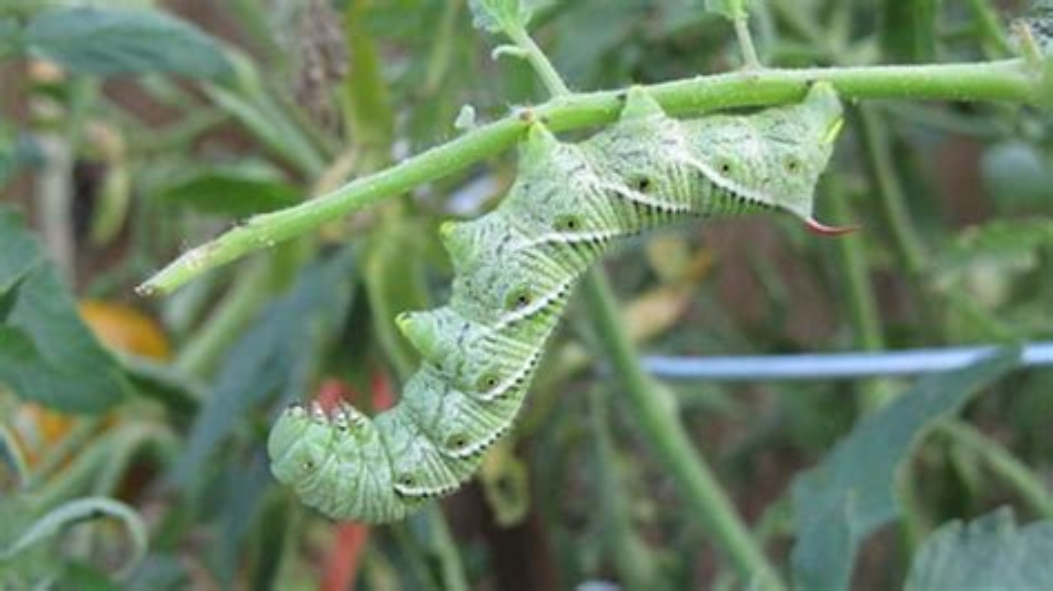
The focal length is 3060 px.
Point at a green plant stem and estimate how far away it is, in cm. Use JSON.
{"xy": [600, 114], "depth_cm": 28.4}
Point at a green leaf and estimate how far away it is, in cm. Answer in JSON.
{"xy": [269, 361], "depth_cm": 40.4}
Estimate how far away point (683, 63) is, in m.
0.44
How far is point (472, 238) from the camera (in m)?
0.30
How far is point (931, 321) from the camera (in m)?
0.47
